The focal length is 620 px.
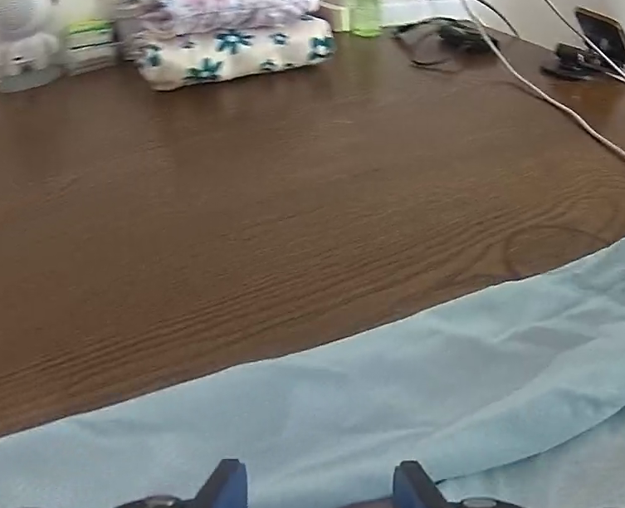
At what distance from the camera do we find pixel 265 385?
0.229m

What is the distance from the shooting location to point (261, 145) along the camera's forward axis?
43.6cm

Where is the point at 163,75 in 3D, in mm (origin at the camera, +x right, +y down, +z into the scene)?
(-132, -161, 526)

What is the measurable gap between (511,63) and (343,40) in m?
0.190

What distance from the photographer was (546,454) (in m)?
0.200

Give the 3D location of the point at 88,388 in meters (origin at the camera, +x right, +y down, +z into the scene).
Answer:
(-0.094, 0.054, 0.243)

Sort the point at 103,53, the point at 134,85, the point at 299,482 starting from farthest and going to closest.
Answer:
1. the point at 103,53
2. the point at 134,85
3. the point at 299,482

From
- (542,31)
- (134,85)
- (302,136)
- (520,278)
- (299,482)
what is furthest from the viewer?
(542,31)

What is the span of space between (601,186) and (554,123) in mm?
114

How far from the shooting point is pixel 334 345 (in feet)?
0.811

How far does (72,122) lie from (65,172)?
107 mm

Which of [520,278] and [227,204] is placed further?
[227,204]

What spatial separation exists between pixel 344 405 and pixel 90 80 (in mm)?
512

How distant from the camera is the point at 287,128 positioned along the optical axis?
0.461m

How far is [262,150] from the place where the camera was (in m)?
0.429

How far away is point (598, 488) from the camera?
0.606ft

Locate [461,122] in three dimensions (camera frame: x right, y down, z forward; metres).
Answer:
(0.116, -0.105, 0.471)

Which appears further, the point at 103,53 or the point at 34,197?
the point at 103,53

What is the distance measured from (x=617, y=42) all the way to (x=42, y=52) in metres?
0.629

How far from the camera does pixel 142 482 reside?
0.197 meters

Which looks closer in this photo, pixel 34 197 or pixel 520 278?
pixel 520 278

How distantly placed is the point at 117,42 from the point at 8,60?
12.5 centimetres

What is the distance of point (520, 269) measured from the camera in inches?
12.05
